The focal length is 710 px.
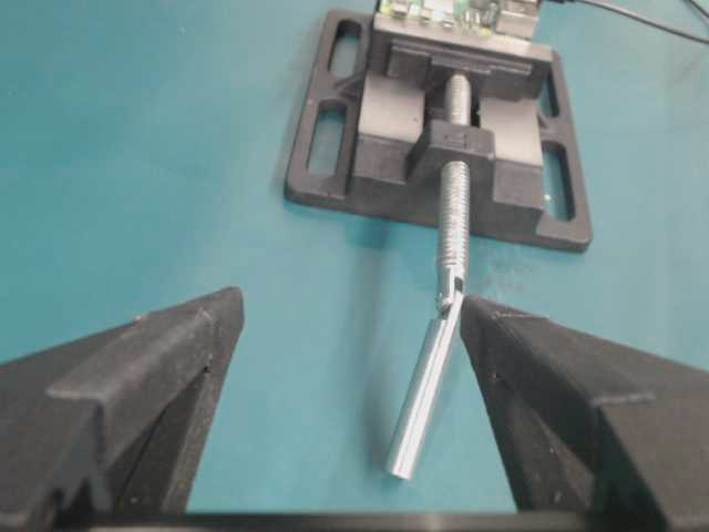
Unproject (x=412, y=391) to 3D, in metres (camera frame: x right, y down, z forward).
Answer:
(0.027, 0.050, 0.273)

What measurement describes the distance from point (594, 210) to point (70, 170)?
0.942ft

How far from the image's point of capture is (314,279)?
1.103ft

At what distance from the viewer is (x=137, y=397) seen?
10.1 cm

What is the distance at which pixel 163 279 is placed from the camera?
1.058ft

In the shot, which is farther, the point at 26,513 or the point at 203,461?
the point at 203,461

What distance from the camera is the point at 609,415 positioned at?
93mm

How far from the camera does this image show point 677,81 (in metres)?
0.512

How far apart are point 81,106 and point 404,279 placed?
20.7cm

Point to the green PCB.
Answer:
[460, 11]

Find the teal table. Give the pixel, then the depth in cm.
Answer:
[144,133], 38.6 cm

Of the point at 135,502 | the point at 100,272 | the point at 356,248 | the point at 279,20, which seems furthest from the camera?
the point at 279,20

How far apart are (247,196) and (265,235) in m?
0.028

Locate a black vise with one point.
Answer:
(443,121)

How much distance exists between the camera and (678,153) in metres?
0.453

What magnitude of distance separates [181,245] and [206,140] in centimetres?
8.0

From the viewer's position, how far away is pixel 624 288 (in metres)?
0.365

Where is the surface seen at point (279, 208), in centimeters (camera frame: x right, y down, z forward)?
(-3.2, -2.7, 36.4)

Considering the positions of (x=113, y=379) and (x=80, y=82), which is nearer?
(x=113, y=379)

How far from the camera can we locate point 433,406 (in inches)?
10.65
